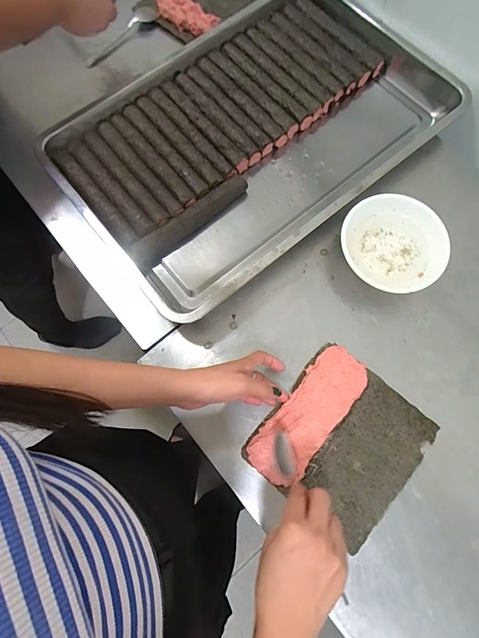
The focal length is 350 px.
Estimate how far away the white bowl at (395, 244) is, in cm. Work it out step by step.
Edge pixels: (340, 244), (451, 244)
Real span ≈ 15.9 cm
Apparent span = 451 − 340 = 111 px
Distance from the camera = focal length × real span ÷ apparent span = 350 × 15.9 ÷ 111 = 50.1 cm
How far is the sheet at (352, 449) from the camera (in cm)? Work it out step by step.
Edge pixels: (273, 409), (390, 505)
Real span ≈ 19.5 cm
Apparent span = √((390 − 273)² + (505 − 409)²) = 151 px
Distance from the camera = focal length × real span ÷ apparent span = 350 × 19.5 ÷ 151 = 45.2 cm
